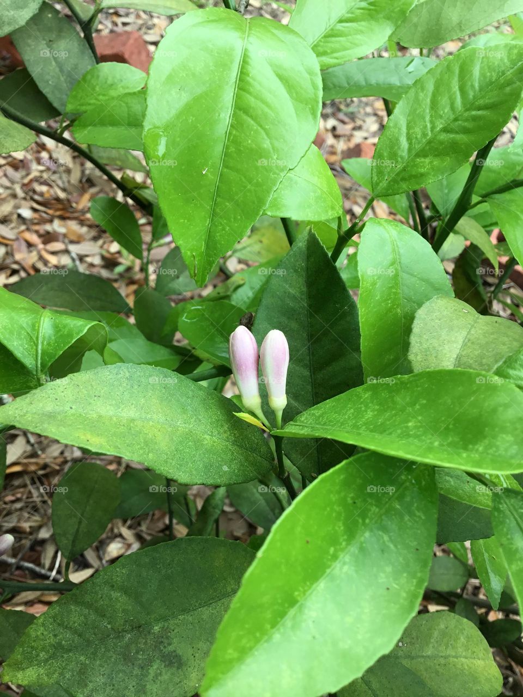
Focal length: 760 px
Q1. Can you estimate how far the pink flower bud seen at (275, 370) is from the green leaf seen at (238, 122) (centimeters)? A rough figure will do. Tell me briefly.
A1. ~7 cm

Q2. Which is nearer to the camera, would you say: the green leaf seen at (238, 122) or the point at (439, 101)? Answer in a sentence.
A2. It's the green leaf seen at (238, 122).

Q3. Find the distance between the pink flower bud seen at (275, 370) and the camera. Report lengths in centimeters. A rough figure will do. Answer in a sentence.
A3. The camera is 23 cm from the pink flower bud seen at (275, 370).

